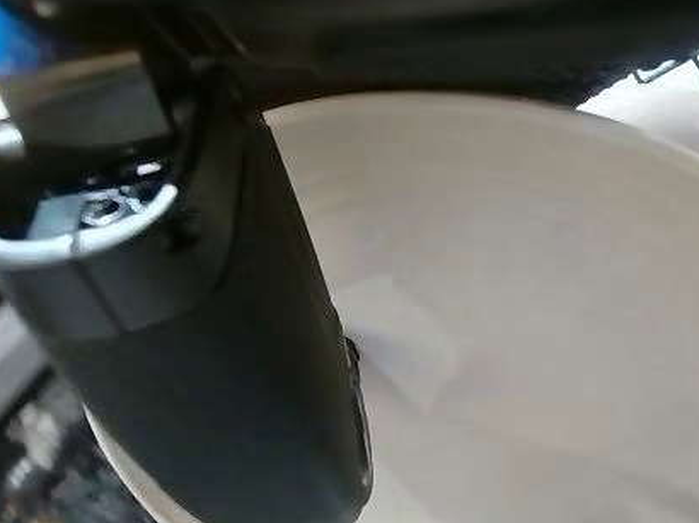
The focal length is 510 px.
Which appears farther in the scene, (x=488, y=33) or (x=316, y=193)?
(x=316, y=193)

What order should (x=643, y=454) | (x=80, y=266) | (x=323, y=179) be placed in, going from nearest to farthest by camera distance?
(x=80, y=266) → (x=323, y=179) → (x=643, y=454)

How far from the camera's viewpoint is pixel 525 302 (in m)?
0.11

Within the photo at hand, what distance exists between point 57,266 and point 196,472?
0.04m

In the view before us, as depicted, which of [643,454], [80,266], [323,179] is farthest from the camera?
[643,454]

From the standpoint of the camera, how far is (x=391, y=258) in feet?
0.34

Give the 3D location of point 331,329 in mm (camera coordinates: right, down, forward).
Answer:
(-3, 10, 75)

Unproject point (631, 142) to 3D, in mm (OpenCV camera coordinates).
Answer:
(35, -15, 65)

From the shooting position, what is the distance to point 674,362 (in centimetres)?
10.4

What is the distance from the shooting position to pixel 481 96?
6.5cm

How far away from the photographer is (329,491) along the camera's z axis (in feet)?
0.26

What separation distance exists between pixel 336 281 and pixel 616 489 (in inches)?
3.88

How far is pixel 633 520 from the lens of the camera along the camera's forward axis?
132 millimetres

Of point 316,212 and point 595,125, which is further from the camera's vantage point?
point 316,212

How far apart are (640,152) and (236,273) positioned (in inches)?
2.04

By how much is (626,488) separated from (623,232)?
0.292 ft

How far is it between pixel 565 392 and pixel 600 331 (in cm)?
2.4

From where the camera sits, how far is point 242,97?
0.06m

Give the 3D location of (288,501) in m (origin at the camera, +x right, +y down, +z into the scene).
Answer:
(-0.010, 0.038, 0.078)

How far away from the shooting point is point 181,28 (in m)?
0.05

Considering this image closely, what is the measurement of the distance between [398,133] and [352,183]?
15 mm

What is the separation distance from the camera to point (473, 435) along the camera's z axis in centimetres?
14.3

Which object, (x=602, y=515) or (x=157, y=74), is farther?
(x=602, y=515)
